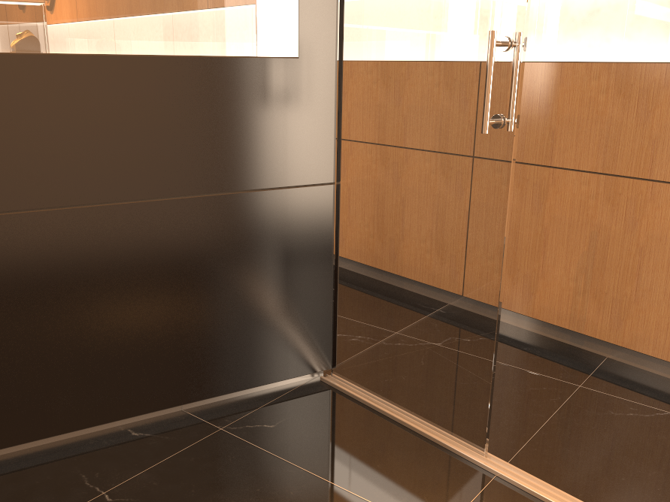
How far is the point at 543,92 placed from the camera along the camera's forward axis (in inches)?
134

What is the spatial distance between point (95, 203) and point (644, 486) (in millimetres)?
2207

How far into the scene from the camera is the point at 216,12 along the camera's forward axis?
2.45 metres

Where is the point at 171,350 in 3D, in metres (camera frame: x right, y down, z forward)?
(-0.66, 0.40, 2.68)

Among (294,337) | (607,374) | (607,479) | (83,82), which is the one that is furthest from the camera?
(607,374)

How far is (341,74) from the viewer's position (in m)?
2.74

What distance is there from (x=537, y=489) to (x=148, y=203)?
1739 millimetres

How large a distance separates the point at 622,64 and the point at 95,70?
2.30 m

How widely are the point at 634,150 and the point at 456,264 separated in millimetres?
1258

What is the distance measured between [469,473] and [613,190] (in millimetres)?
1592

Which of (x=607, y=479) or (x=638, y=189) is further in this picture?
(x=638, y=189)

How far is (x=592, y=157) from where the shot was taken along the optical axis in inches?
129

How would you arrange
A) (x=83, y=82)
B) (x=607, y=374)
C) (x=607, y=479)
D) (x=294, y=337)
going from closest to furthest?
(x=83, y=82)
(x=607, y=479)
(x=294, y=337)
(x=607, y=374)

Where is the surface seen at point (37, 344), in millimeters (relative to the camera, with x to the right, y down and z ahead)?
(-1080, 340, 2391)

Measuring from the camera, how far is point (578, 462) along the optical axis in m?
2.52

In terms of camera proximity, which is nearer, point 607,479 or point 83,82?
point 83,82

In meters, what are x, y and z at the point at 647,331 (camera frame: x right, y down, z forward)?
(1.49, 0.38, 3.22)

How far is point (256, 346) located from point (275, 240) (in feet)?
1.56

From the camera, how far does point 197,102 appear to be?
2.49 metres

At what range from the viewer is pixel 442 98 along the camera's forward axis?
2.38 metres

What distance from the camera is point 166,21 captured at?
7.76 feet

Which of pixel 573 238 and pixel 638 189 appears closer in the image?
pixel 638 189

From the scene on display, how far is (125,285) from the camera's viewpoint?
2511 millimetres
